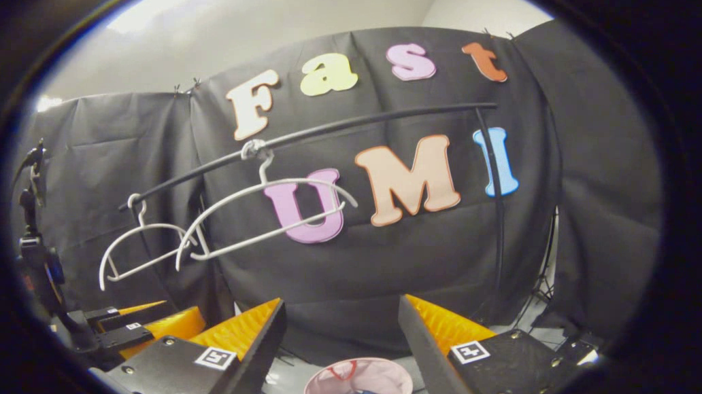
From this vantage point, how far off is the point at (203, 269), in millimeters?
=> 733 mm, roughly.
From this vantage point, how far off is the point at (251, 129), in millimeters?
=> 822 mm, roughly.
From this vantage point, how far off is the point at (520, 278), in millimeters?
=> 776 mm, roughly.
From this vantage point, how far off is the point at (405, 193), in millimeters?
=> 762 mm, roughly.
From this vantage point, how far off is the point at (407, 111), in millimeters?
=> 388 mm, roughly.
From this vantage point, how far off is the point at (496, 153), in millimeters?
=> 723 mm, roughly.
